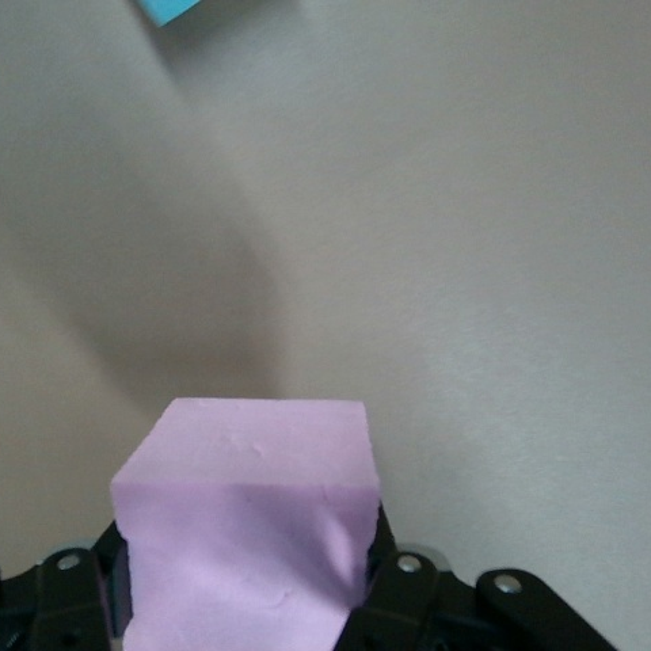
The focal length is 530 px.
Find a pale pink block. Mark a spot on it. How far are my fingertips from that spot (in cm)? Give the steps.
Where the fingertips would meet: at (257, 530), depth ≈ 16.4 cm
Pale pink block: at (248, 498), depth ≈ 11.9 cm
Forward = object depth - fingertip depth = 11.9 - 16.4 = -4.5 cm
Right of the fingertips ≈ 0.1 cm
Down from the fingertips ≈ -2.4 cm
Distance = √(forward² + right² + down²) = √((-4.5)² + 0.1² + (-2.4)²) = 5.1 cm
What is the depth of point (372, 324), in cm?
24.0
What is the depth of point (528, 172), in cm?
22.3
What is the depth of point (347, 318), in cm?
23.9
